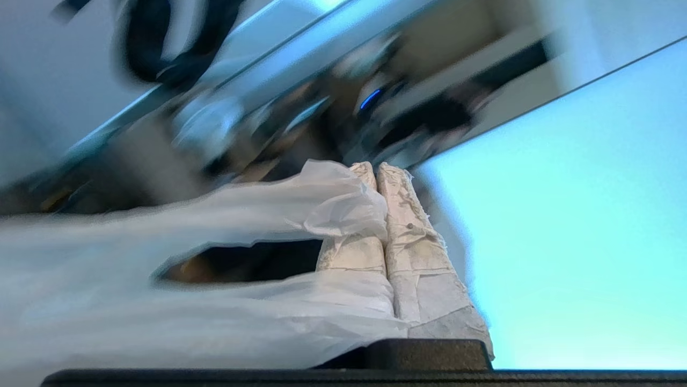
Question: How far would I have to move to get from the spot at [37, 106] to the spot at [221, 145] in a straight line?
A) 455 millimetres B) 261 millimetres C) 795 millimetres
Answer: A) 455 millimetres

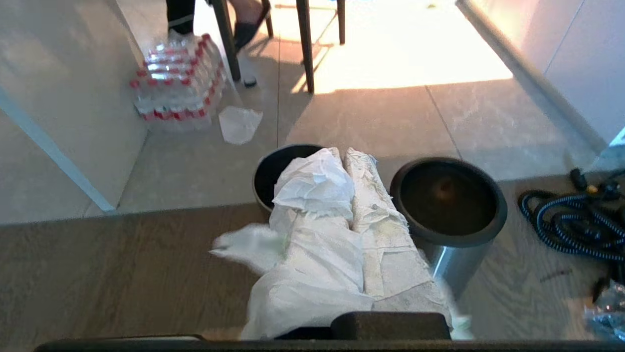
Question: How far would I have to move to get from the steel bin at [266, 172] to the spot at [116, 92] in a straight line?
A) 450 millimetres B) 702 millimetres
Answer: B) 702 millimetres

